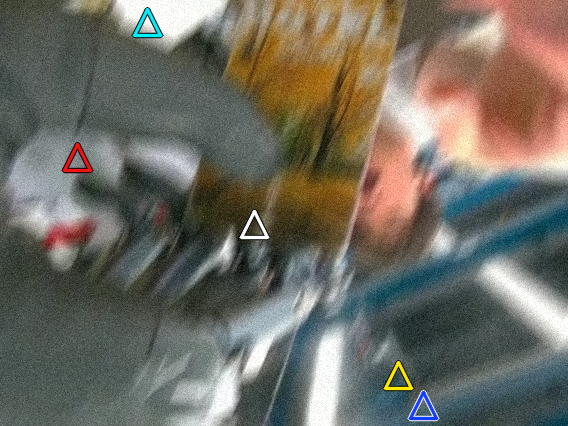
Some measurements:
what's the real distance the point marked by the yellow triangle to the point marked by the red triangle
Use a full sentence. Taking depth into account, the point marked by the yellow triangle and the point marked by the red triangle are 2.03 meters apart.
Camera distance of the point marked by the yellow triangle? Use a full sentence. The depth of the point marked by the yellow triangle is 2.25 meters.
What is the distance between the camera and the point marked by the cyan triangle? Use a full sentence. The z-distance from the camera to the point marked by the cyan triangle is 0.51 meters.
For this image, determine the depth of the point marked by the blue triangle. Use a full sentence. The estimated depth of the point marked by the blue triangle from the camera is 2.23 meters.
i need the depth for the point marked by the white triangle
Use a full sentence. Relative to the camera, the point marked by the white triangle sits at a depth of 0.12 meters.
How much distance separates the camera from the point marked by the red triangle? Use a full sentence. The estimated depth of the point marked by the red triangle from the camera is 1.40 meters.
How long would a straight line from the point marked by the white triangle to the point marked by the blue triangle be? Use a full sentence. The direct distance between the point marked by the white triangle and the point marked by the blue triangle works out to 2.53 meters.
